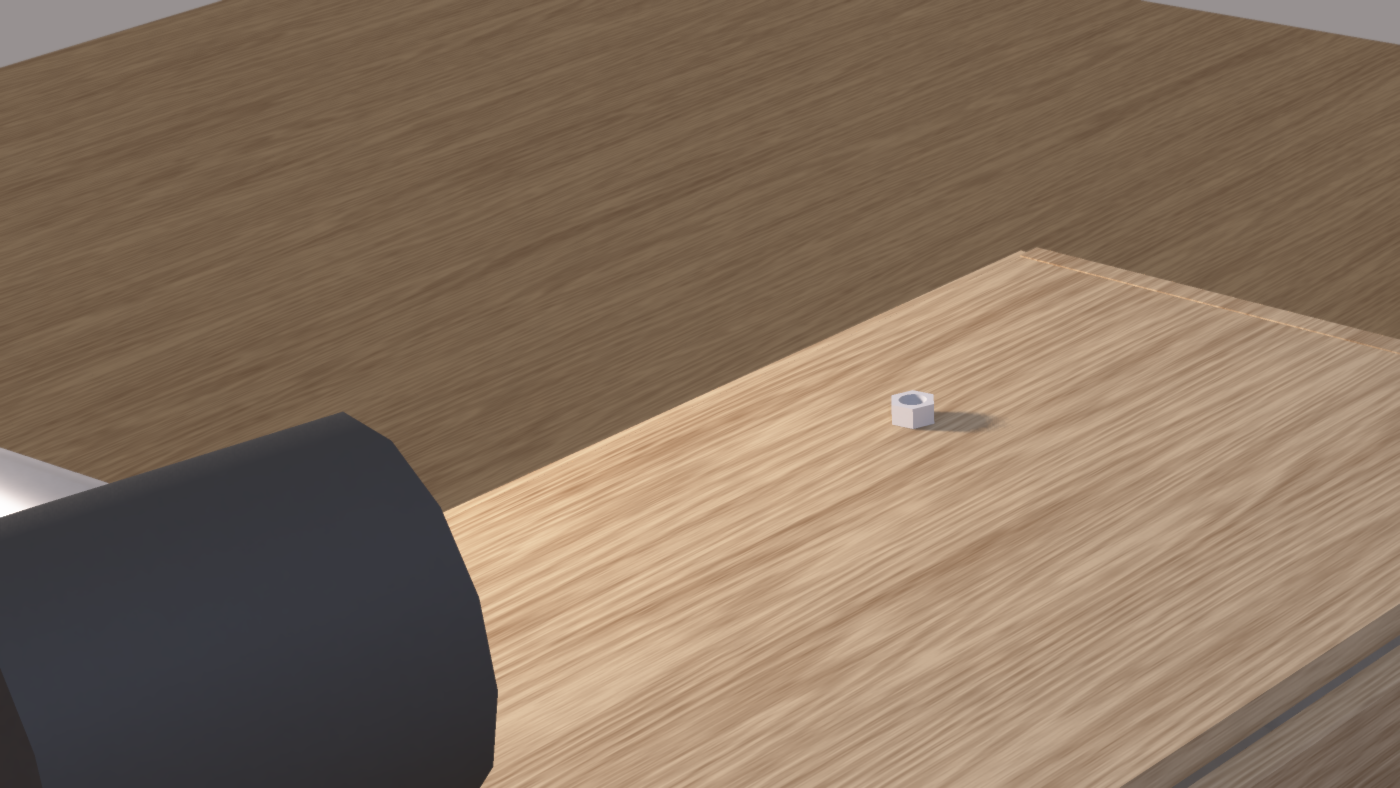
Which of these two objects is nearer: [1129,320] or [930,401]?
[930,401]

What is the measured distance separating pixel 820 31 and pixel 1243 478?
16.967 ft

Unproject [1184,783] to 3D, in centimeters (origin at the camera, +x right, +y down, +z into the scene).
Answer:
(15.8, 12.7, 101.4)

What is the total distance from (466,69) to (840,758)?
17.110 feet

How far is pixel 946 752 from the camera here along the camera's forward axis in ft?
2.492

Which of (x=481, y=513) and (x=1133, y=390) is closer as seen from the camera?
(x=481, y=513)

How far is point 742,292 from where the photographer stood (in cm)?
473.4

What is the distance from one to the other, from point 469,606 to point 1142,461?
41.0cm

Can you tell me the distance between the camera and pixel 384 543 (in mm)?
536

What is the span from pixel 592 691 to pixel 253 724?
0.285m

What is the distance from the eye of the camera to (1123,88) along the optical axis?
18.308 feet

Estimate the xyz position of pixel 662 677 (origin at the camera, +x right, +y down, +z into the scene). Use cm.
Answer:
(-1.0, 7.3, 80.3)

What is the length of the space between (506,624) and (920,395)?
0.176 m

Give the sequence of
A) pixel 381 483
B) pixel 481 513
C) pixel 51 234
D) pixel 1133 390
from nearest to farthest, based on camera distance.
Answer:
pixel 381 483 → pixel 481 513 → pixel 1133 390 → pixel 51 234

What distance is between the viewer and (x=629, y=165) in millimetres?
5324

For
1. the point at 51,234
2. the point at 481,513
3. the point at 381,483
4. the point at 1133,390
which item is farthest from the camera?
the point at 51,234

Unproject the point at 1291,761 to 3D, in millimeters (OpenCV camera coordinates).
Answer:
(147, 91, 773)

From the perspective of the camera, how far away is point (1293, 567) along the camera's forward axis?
2.765ft

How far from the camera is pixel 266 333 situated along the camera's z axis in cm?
467.9

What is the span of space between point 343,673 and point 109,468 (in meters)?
3.787

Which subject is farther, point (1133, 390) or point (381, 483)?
point (1133, 390)

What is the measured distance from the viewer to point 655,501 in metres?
0.904

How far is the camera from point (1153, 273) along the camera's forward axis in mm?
4717
